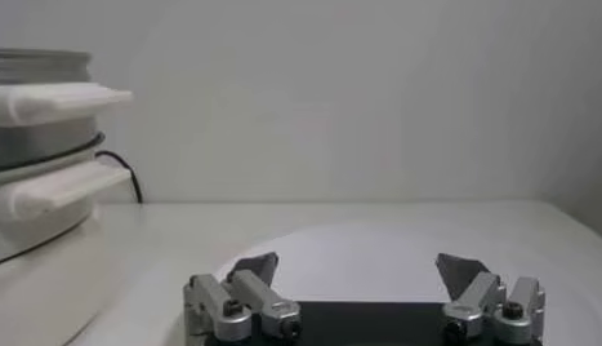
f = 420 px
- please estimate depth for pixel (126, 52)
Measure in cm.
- 63.7 cm.
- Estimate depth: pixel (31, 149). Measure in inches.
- 11.7 in.
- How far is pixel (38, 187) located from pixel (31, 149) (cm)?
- 3.1 cm.
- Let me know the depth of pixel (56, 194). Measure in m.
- 0.287 m.
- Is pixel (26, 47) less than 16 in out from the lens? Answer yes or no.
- No.
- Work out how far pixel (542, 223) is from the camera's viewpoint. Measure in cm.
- 53.5 cm.
